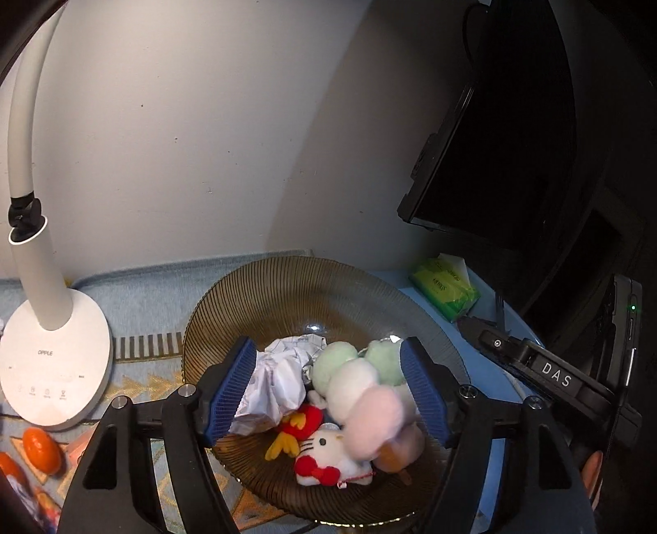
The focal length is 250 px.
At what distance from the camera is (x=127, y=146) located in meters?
0.16

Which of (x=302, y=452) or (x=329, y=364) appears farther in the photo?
(x=329, y=364)

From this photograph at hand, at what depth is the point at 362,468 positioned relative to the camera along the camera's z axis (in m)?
0.15

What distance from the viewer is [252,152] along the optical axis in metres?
0.23

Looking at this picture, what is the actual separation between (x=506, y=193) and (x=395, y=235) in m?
0.22

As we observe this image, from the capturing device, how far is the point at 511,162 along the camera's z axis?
25.9 centimetres

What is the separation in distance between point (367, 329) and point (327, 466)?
19.4 centimetres

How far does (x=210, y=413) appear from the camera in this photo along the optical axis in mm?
65

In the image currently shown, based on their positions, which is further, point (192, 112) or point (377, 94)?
point (377, 94)

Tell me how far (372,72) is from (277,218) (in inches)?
8.55

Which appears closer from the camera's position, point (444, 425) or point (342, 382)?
point (444, 425)

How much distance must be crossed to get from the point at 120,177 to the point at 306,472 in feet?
0.97

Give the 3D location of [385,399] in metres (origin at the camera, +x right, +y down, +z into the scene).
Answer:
(0.041, 0.084, 0.152)

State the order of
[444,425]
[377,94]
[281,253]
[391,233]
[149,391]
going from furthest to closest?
[391,233]
[281,253]
[377,94]
[149,391]
[444,425]

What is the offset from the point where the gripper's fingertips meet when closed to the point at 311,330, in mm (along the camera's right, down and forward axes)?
(-16, 33, 166)

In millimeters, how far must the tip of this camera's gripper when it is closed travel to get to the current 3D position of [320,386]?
87

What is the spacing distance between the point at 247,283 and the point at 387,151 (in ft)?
0.83

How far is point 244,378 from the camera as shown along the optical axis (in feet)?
0.32

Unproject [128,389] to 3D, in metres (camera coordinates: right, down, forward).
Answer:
(-0.175, 0.102, 0.156)

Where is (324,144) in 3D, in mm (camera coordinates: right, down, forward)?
(-2, -150, 265)

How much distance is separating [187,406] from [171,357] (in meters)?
0.18

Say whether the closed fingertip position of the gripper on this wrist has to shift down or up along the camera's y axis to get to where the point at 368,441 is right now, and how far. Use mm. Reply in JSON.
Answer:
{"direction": "down", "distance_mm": 79}

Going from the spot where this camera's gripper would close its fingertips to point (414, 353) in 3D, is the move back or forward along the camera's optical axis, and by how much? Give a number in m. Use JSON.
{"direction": "back", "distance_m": 0.032}

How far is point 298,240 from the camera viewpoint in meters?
0.35

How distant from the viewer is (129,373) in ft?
0.55

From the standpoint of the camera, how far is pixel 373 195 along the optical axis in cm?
35.6

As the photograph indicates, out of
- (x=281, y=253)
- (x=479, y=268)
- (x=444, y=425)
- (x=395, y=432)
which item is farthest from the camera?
(x=479, y=268)
